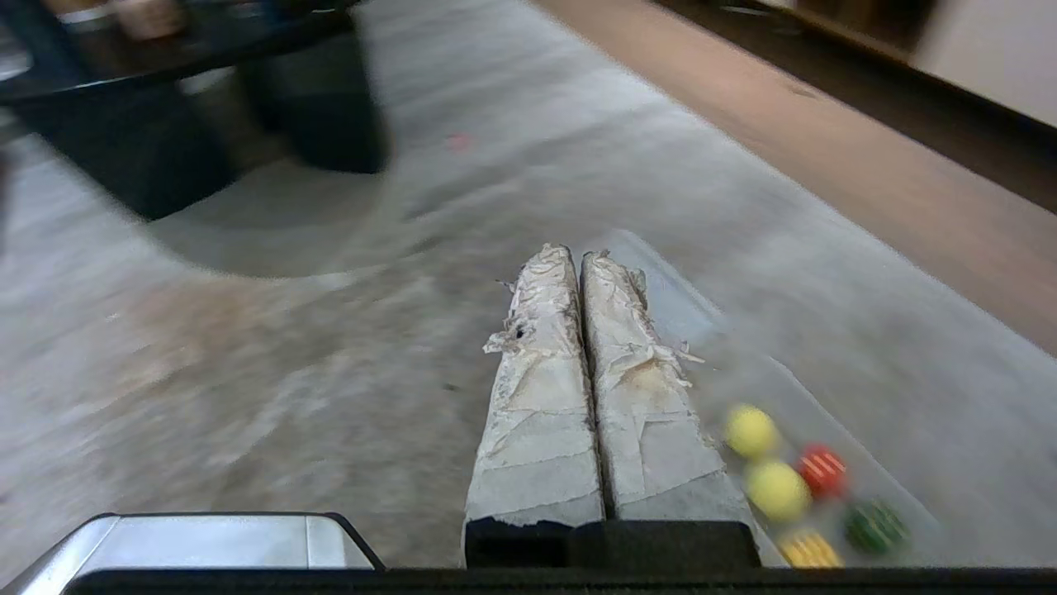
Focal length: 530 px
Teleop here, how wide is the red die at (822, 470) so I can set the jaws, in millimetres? 51
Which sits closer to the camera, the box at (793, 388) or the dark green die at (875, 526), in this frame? dark green die
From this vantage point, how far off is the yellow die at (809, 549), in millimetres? 597
